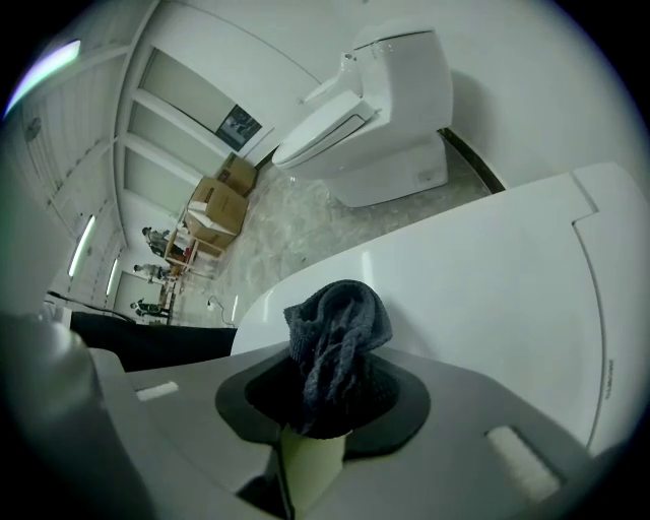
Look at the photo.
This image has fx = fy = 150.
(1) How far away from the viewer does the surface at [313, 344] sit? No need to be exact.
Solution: The depth is 8 cm.
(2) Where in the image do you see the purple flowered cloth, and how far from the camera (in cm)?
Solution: This image doesn't seem to have a purple flowered cloth in it.
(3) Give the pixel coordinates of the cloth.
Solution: [335, 336]
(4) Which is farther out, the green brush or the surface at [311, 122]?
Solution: I can't answer that: there isn't a green brush in the photo.
